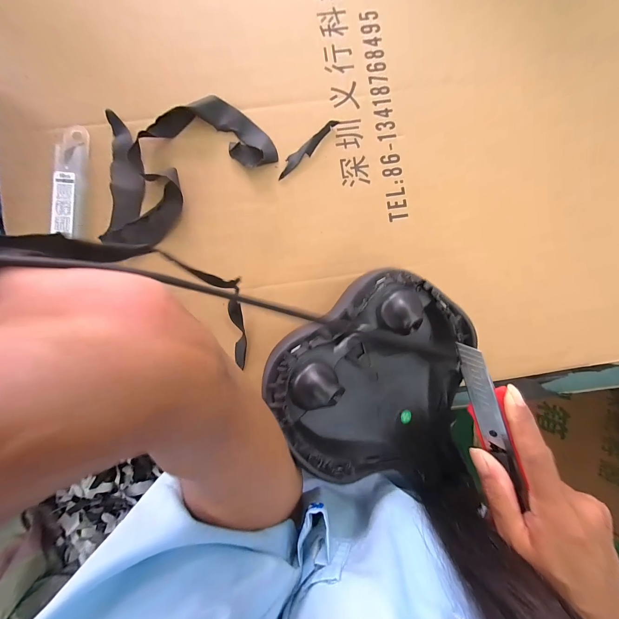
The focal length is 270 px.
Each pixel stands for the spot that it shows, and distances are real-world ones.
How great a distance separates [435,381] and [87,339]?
0.777ft

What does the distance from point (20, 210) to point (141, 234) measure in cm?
12.2

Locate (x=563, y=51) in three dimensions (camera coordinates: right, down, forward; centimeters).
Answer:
(36.2, -36.8, 39.0)

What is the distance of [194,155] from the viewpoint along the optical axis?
261mm

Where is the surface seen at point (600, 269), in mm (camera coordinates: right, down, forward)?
(436, -60, 410)

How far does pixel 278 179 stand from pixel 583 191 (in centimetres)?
47.8

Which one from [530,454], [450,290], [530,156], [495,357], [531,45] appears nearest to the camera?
[530,454]

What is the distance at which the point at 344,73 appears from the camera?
27.1 centimetres

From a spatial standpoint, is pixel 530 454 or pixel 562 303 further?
pixel 562 303

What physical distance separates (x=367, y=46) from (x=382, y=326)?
281 millimetres

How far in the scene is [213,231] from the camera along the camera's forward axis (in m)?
0.251

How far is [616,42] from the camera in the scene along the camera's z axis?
33.7 cm

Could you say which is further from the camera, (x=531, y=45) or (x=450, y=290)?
(x=450, y=290)

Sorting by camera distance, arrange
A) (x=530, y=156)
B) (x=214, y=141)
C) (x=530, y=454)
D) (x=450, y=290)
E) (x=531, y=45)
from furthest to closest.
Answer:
(x=450, y=290)
(x=530, y=156)
(x=531, y=45)
(x=214, y=141)
(x=530, y=454)

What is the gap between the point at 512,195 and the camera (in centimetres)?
52.2

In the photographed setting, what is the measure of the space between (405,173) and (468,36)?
234mm

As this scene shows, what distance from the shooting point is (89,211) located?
252 mm

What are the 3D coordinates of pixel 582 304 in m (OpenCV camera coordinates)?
(0.439, -0.008, 0.441)

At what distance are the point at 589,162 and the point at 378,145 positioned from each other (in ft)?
1.231

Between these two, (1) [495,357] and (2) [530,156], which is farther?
(1) [495,357]

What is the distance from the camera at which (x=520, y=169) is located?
49.9 centimetres

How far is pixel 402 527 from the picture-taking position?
0.187 m

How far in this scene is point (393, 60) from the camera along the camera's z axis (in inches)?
20.57
